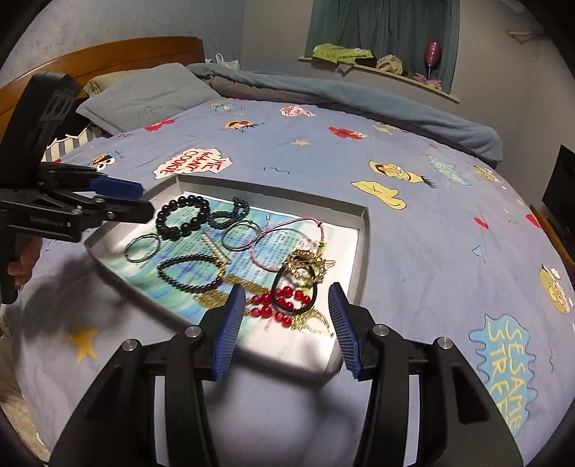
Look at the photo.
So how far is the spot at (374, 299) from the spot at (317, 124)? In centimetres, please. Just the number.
66.0
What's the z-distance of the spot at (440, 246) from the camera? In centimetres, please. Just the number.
24.8
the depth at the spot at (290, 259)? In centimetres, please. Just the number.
21.4
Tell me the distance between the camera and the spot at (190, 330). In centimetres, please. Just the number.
7.4
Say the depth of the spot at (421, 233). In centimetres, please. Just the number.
26.7
